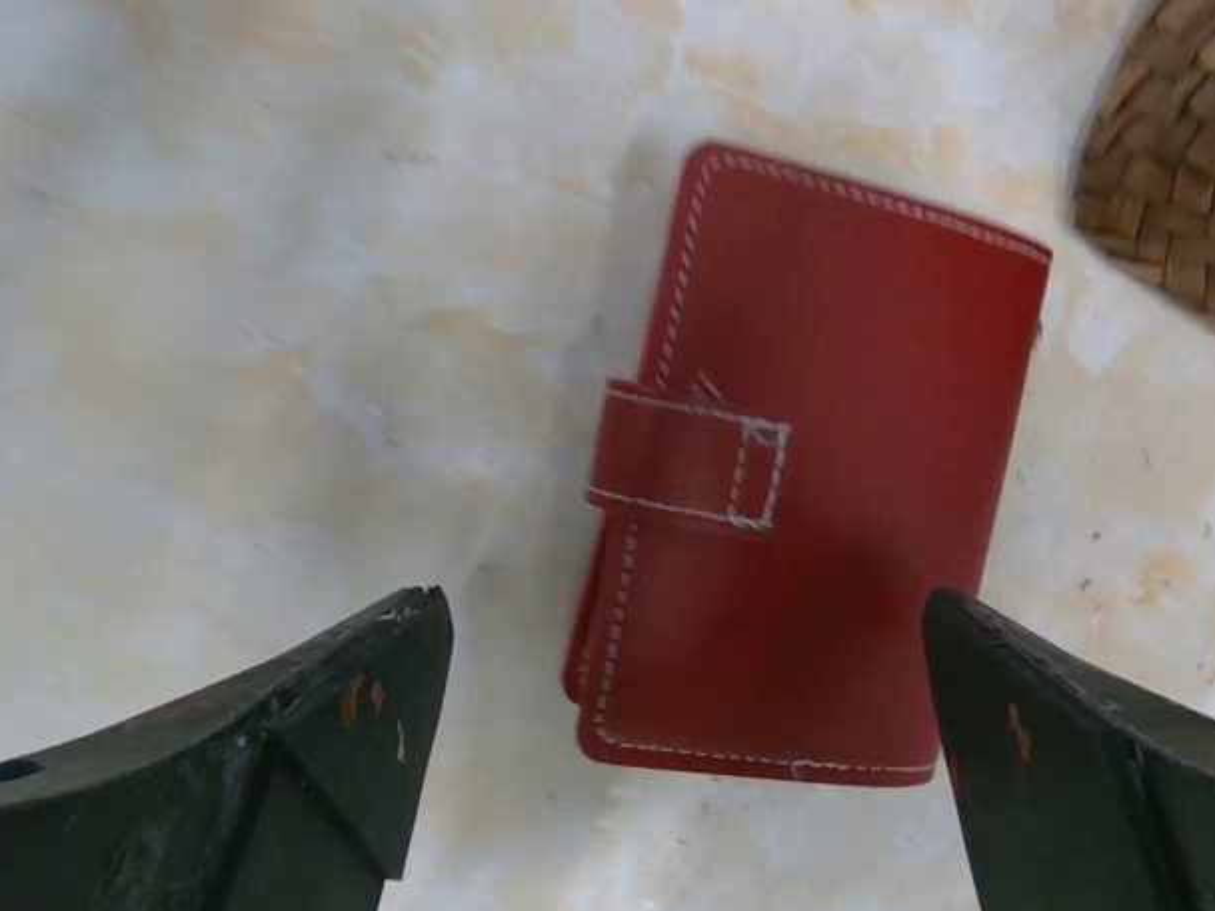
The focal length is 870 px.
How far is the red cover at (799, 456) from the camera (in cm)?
14.8
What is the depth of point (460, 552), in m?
0.163
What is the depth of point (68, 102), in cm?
14.6
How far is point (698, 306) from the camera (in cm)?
14.1
